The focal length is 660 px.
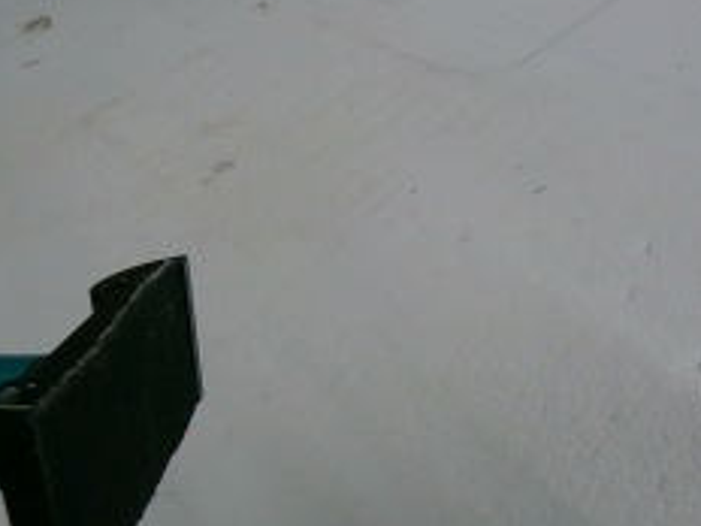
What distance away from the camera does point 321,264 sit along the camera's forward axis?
0.711 feet

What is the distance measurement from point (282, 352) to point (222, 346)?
20 millimetres

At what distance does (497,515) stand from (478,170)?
123 millimetres

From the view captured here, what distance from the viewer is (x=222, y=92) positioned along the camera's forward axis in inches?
12.24

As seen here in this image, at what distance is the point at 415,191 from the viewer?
23.0 cm

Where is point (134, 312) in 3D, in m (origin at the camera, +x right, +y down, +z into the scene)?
(-0.027, 0.006, 0.084)

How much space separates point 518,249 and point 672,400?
6.5 centimetres

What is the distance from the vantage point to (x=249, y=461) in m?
0.174

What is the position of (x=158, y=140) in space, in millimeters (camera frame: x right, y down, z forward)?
(-84, -54, 294)

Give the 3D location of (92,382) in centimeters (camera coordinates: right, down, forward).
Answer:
(-2.8, 1.3, 7.4)

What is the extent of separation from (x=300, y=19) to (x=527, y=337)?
23.4 cm

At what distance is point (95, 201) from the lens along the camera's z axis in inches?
10.70

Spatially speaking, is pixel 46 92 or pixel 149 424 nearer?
pixel 149 424

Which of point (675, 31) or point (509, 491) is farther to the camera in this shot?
point (675, 31)

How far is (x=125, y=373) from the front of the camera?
8.0cm

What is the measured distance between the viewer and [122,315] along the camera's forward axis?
81mm

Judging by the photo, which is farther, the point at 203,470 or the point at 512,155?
the point at 512,155

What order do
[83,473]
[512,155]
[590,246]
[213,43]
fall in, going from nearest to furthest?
[83,473] < [590,246] < [512,155] < [213,43]

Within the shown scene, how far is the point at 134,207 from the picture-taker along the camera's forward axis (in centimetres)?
26.3

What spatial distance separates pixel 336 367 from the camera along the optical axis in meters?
0.186

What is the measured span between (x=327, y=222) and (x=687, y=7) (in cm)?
18.7

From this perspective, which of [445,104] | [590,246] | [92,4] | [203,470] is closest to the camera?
[203,470]

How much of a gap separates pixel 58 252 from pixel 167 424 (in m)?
0.186
